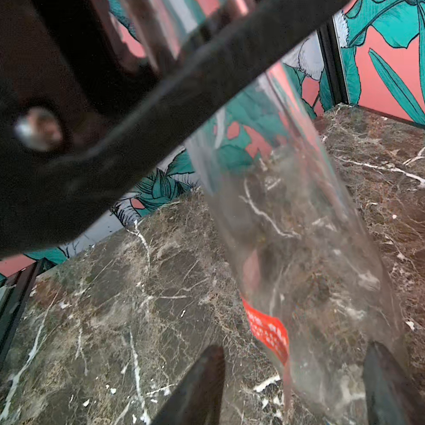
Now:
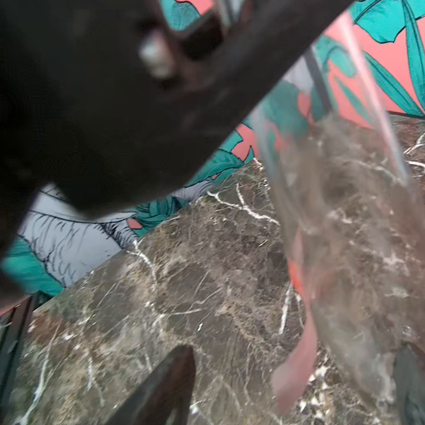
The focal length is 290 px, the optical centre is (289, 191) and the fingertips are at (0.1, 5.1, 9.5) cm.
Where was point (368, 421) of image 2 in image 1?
out of view
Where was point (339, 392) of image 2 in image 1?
[299, 396]
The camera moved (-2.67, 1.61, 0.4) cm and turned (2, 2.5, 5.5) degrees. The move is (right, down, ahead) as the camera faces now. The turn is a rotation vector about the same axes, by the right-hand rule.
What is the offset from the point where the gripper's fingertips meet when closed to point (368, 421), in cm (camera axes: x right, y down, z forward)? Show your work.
Match in image 1: out of view, so can't triangulate
Estimated depth ≈ 22.0 cm
Right of the camera ≈ 6.0 cm
Down from the camera ≈ 16.3 cm
From the fingertips = (right, down, depth) − fingertips = (6.0, 16.3, 22.0) − (0.1, 5.1, 9.5) = (5.9, 11.2, 12.5) cm
Would the fingertips close on that exact spot? no
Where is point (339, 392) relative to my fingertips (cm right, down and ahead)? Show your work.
Match in image 1: (299, 396)
Lens distortion: small
Without the rotation = (299, 396) rotated by (-2, -2.5, -5.5) degrees = (307, 410)
Disparity in x = 307 − 339 = -32 px
Pixels from centre = 307 − 289 = 18 px
Depth = (focal length × move right − pixels from centre × move ahead) / disparity = (290 × (-2.67) − 18 × 0.4) / (-32) = (-774.3 − 7.2) / (-32) = -781.5 / (-32) = 24.4 cm
Right of the camera ≈ 4.3 cm
Down from the camera ≈ 15.8 cm
From the fingertips = (right, down, depth) − fingertips = (4.3, 15.8, 24.4) − (0.1, 5.1, 9.5) = (4.2, 10.7, 14.9) cm
Would the fingertips close on that exact spot? no
